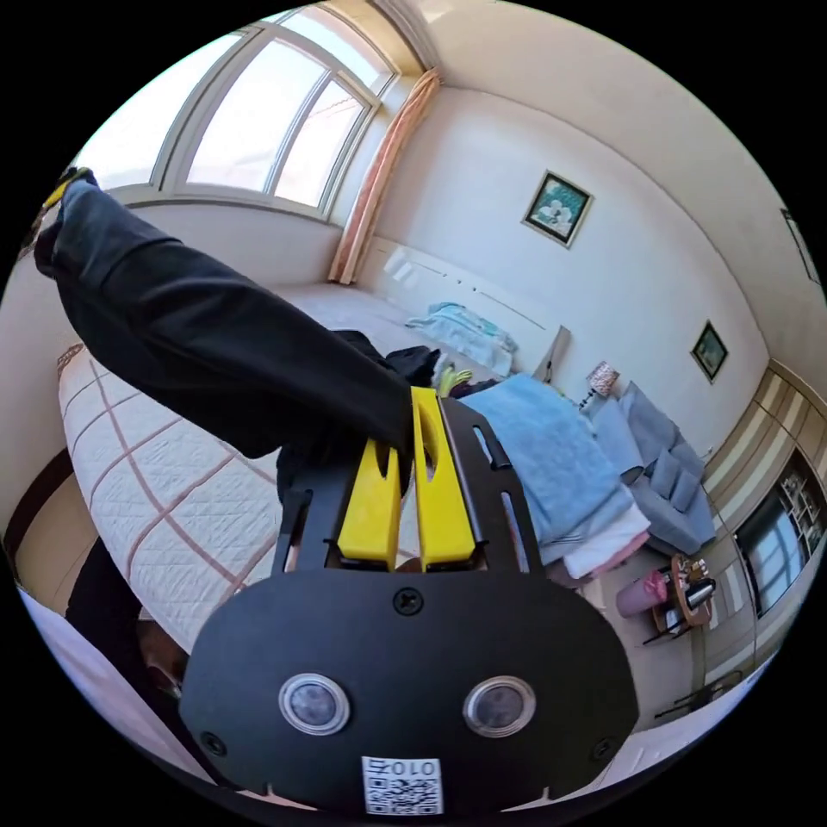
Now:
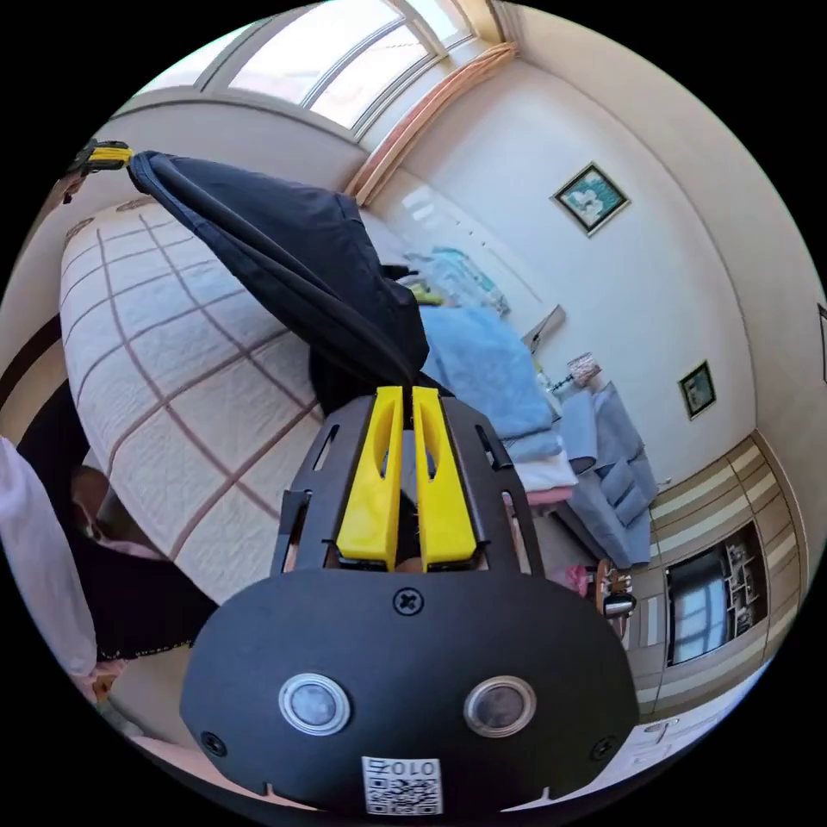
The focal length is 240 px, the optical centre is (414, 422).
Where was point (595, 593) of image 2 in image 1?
[676, 591]
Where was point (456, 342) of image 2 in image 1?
[522, 436]
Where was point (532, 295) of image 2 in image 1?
[535, 325]
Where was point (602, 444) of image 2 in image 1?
[641, 445]
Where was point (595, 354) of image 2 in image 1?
[609, 361]
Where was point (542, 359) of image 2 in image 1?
[560, 383]
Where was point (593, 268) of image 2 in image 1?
[581, 279]
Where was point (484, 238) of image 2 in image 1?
[473, 283]
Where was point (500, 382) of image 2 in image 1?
[573, 463]
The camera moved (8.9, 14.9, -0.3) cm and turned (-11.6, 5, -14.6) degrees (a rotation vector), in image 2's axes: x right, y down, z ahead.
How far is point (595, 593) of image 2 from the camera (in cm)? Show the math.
Same point in image 1: (676, 591)
Lens distortion: too large to triangulate
Estimated depth ≈ 111.8 cm
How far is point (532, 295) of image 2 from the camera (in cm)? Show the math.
Same point in image 1: (535, 325)
Lens distortion: too large to triangulate
Estimated depth ≈ 168.8 cm
